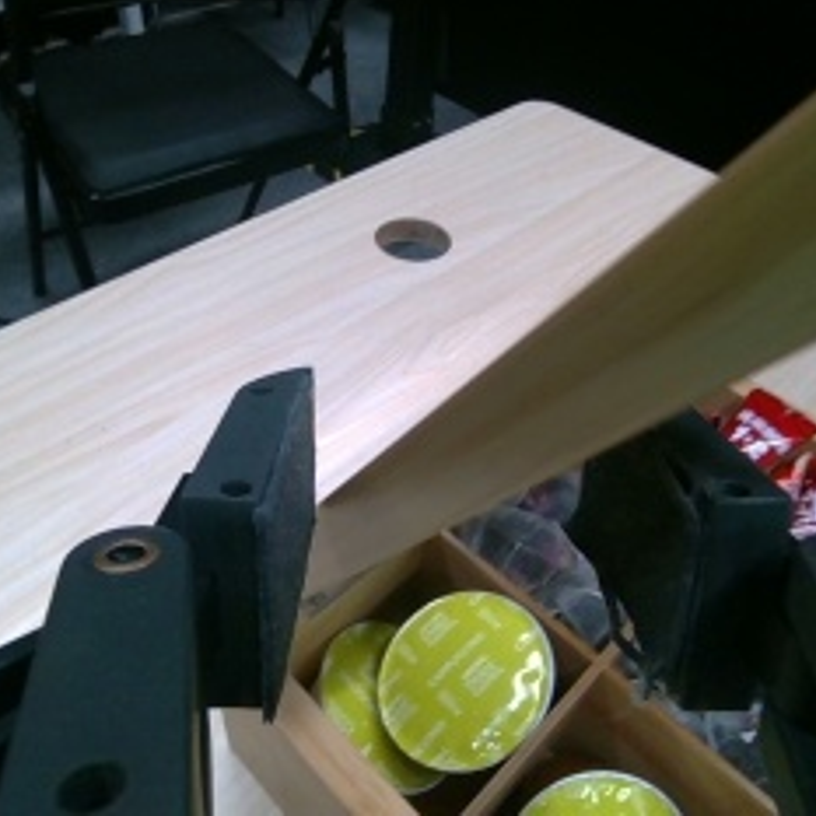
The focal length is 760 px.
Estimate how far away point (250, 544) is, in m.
0.076
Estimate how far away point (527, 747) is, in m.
0.201
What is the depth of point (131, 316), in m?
0.425
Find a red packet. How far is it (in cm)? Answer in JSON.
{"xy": [768, 425], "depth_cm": 27.2}
